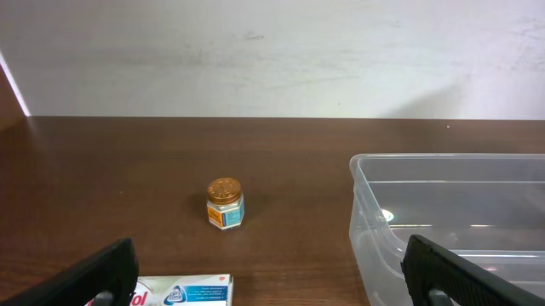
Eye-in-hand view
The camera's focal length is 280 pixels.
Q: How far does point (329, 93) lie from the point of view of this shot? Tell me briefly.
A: Measured from the camera, point (329, 93) is 61 centimetres away.
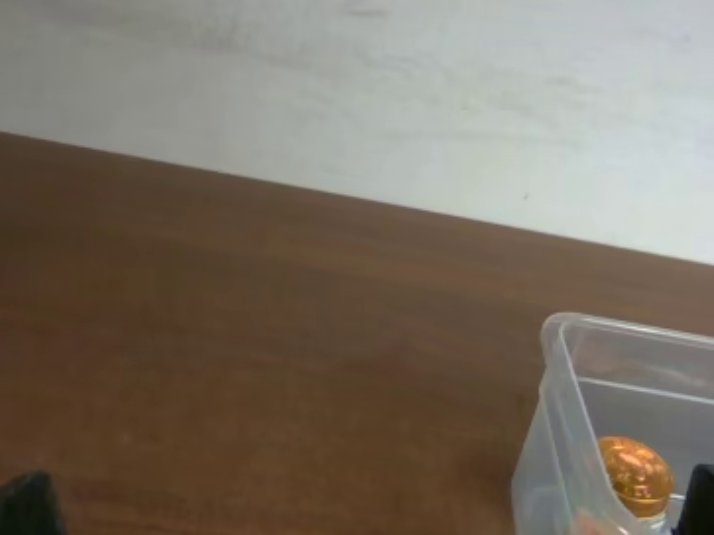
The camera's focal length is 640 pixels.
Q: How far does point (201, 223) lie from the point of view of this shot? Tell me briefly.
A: Measured from the camera, point (201, 223) is 54 centimetres away.
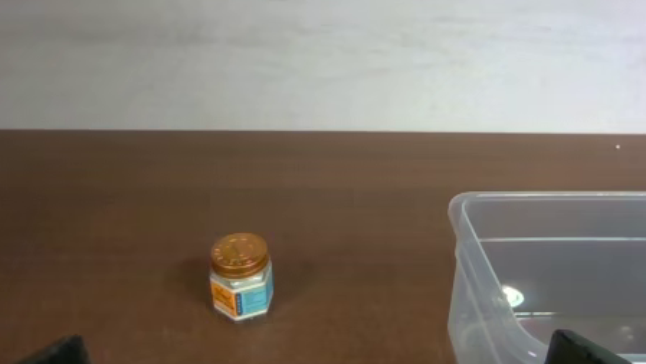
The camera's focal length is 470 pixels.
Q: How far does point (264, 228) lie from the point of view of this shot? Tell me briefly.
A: Measured from the camera, point (264, 228) is 44 centimetres away.
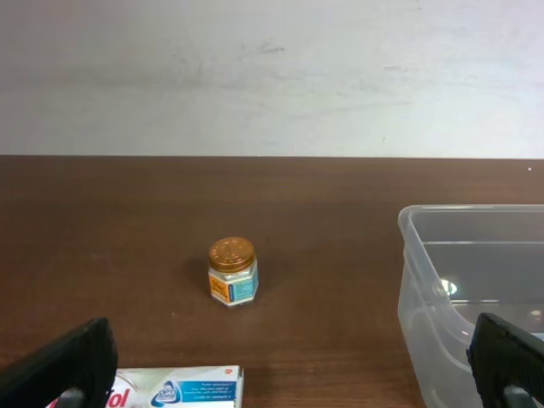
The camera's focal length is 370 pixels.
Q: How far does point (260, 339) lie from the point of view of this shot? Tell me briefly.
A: Measured from the camera, point (260, 339) is 31 centimetres away.
